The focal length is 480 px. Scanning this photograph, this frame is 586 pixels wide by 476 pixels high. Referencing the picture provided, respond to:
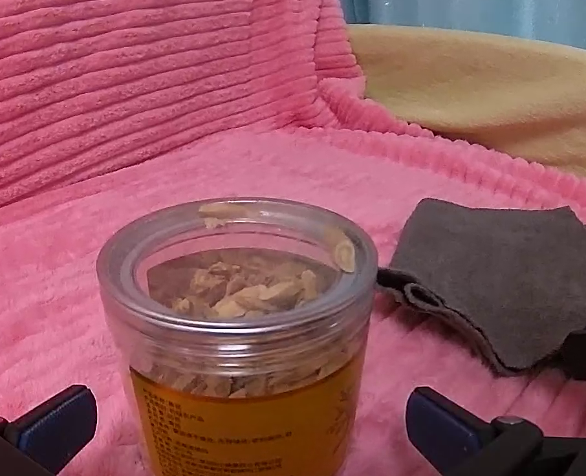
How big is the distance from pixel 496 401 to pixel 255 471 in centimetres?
12.9

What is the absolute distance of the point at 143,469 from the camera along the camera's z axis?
17.1cm

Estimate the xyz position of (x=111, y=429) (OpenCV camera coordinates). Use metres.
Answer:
(-0.079, 0.082, 0.189)

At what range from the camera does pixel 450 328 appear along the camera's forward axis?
0.846ft

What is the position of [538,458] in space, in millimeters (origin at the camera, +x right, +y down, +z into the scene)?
(49, 42, 79)

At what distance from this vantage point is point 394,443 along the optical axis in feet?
0.613

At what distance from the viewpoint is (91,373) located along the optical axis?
8.68 inches

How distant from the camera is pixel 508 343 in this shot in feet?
0.775

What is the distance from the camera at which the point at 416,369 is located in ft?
0.750

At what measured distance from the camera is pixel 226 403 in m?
0.128

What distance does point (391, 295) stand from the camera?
11.05 inches

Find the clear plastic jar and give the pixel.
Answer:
(237, 355)
